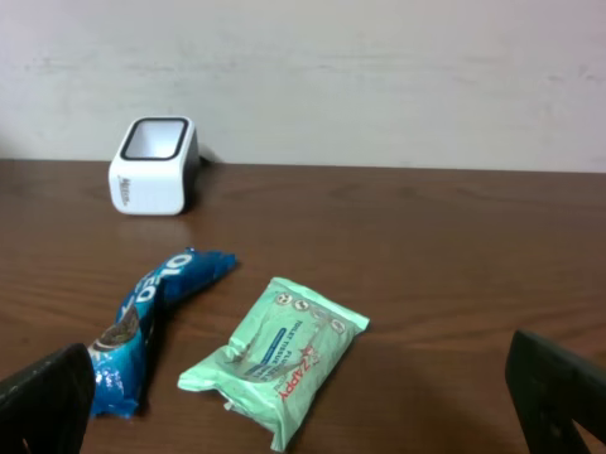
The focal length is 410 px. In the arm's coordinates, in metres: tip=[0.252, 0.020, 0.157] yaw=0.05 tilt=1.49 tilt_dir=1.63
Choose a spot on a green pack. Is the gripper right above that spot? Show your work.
Green pack: at (268, 370)
Going straight down, the gripper lands: below the picture
Offset right in the picture: about -0.018 m
Offset up in the picture: about 0.115 m
Picture right, in the arm's axes = (cos(yaw), sin(yaw)) = (cos(0.05), sin(0.05)) = (0.999, 0.050)
Picture up, in the arm's axes = (-sin(yaw), cos(yaw)) = (-0.050, 0.999)
Move = offset right * picture right + offset up * picture up = -0.018 * (0.999, 0.050) + 0.115 * (-0.050, 0.999) = (-0.024, 0.114) m
Target = tip + move = (0.252, 0.020) + (-0.024, 0.114) = (0.228, 0.134) m
Length of the move = sqrt((-0.024)^2 + 0.114^2) = 0.116 m
Lined up (within 0.02 m)? 0.116 >= 0.02, so no
